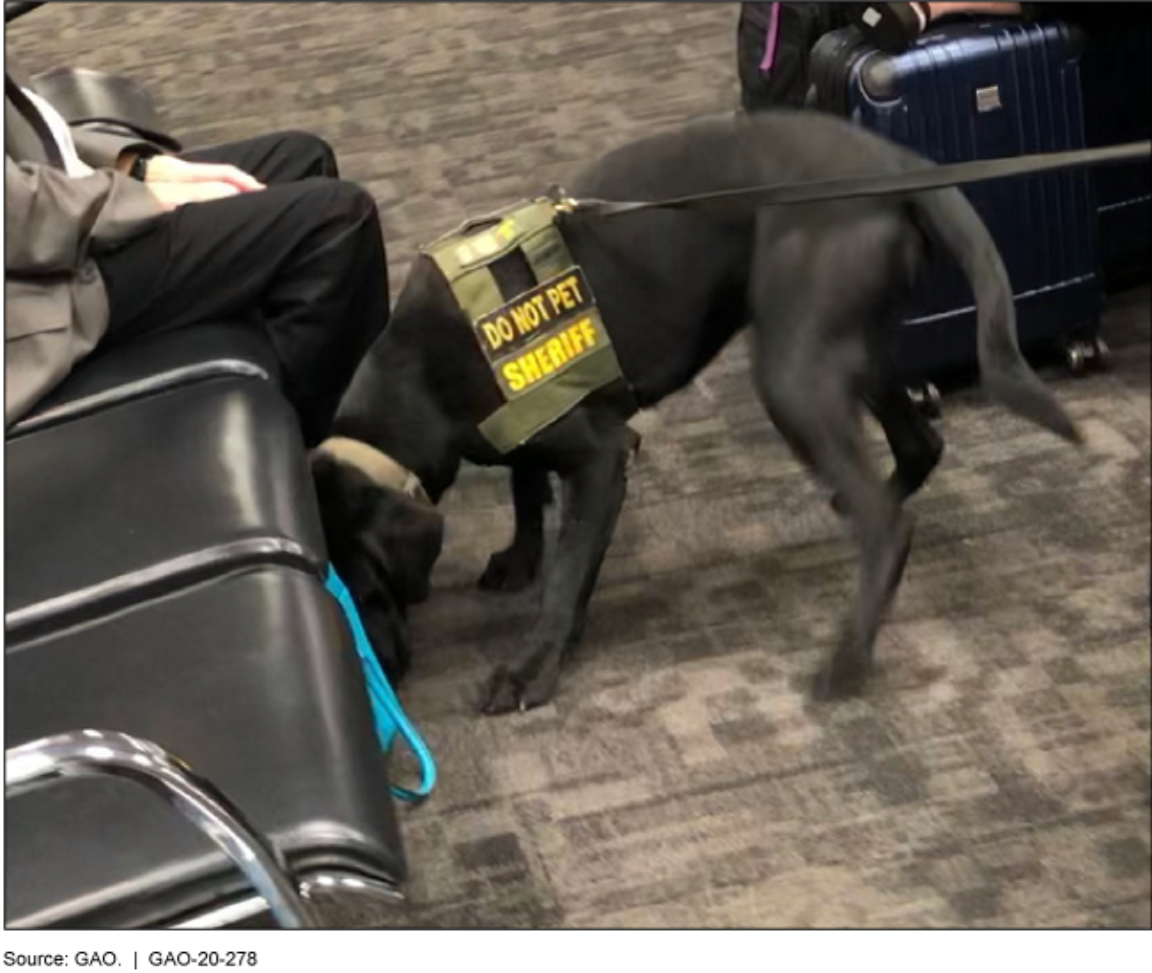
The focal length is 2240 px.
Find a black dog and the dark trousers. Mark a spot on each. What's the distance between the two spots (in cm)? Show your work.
Black dog: pixel (660, 348), depth ≈ 320.0 cm
Dark trousers: pixel (264, 268), depth ≈ 314.7 cm
Gap in the image plane ≈ 56.8 cm
Depth gap = 320.0 - 314.7 = 5.3 cm
Total distance = √(gap in the image plane² + depth gap²) = √(56.8² + 5.3²) = 57.0 cm
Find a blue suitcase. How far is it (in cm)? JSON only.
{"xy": [986, 124], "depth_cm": 348.6}
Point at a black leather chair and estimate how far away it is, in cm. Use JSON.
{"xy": [156, 369], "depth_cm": 303.1}
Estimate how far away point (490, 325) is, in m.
3.070
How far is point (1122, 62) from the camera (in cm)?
358.5
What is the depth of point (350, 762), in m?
2.419
